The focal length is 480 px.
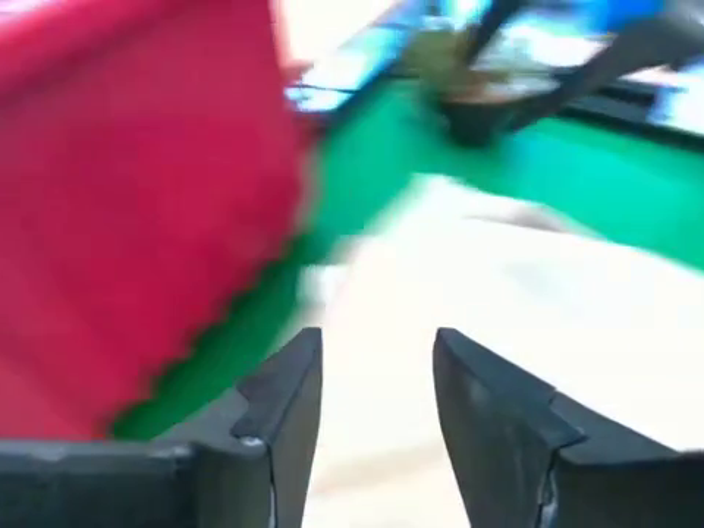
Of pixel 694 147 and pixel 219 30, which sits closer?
pixel 219 30

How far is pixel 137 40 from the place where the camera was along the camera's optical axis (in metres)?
0.19

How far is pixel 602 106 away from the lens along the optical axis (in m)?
0.46

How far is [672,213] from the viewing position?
377 millimetres

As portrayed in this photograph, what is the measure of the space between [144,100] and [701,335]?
0.35m

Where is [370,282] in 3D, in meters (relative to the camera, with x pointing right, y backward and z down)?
(0.013, -0.346, 0.013)

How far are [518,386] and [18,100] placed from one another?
0.590ft

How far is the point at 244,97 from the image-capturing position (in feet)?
0.87

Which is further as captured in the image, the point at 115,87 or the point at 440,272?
the point at 440,272

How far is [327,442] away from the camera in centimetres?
27.1

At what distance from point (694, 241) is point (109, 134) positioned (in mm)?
390

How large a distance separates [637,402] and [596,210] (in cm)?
16.3

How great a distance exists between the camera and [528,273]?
342 mm

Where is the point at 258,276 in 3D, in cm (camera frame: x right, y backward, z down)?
(-7.0, -35.5, 0.9)

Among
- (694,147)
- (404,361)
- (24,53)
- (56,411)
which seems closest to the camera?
(24,53)

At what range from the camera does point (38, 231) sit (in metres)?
0.18

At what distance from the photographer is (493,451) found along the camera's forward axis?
7.8 centimetres

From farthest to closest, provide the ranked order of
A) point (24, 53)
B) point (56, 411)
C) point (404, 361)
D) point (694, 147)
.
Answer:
point (694, 147)
point (404, 361)
point (56, 411)
point (24, 53)

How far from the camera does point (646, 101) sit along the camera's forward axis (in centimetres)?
45.2

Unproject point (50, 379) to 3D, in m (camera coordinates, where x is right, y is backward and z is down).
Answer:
(-0.140, -0.211, 0.053)

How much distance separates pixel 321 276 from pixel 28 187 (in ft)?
0.69

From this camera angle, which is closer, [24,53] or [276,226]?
[24,53]

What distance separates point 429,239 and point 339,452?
0.17 metres
